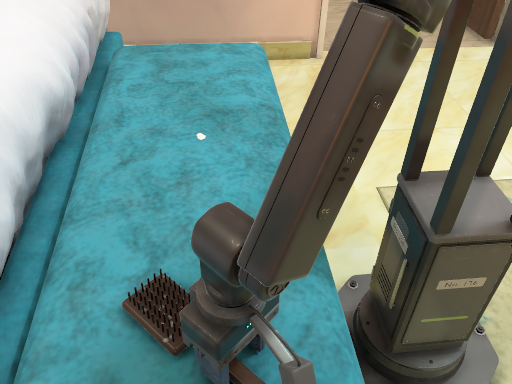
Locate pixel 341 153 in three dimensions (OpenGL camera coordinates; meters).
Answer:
(0.062, 0.028, -0.334)

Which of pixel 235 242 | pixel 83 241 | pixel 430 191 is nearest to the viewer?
pixel 235 242

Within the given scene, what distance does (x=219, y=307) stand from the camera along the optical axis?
1.443ft

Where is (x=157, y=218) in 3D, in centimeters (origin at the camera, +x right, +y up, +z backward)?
(-15.2, -4.1, -71.8)

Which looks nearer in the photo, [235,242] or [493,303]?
[235,242]

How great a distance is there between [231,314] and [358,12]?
281mm

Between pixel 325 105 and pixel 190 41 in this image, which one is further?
pixel 190 41

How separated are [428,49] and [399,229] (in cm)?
188.5

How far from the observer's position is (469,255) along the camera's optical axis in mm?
764

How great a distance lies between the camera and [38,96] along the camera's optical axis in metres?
0.813

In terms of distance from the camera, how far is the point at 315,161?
0.329m

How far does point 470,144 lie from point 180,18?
1789 millimetres

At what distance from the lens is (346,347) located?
1.876 feet

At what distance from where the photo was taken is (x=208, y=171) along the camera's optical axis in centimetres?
81.1

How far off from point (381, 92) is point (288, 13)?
77.99 inches

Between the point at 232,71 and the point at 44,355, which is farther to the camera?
the point at 232,71

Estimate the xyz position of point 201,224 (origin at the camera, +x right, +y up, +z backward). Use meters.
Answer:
(-0.047, -0.028, -0.398)

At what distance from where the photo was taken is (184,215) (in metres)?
0.724

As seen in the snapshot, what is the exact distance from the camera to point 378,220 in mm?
1424

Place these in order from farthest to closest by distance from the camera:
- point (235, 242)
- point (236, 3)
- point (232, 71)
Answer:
point (236, 3)
point (232, 71)
point (235, 242)

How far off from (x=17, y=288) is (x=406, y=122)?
1569mm

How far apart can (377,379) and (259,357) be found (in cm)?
54.6

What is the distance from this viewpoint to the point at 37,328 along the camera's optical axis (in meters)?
0.580
